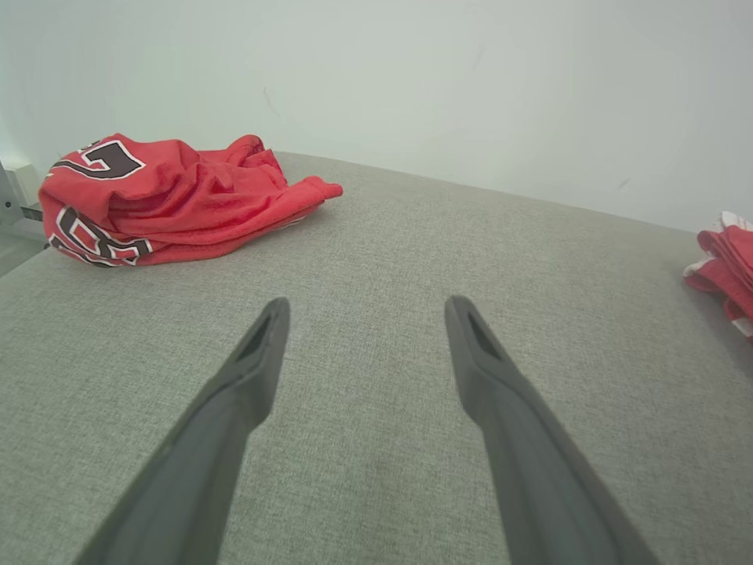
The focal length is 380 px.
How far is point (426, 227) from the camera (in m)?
0.33
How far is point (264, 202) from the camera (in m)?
0.30
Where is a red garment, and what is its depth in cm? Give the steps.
Pixel: (147, 202)
Endpoints: (190, 147), (190, 260)
Size in pixels = 260 - 147 = 113 px
True size ≈ 8.1 cm
Depth = focal length * true size / size in pixels = 380 * 8.1 / 113 = 27.2 cm
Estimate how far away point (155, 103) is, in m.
0.67
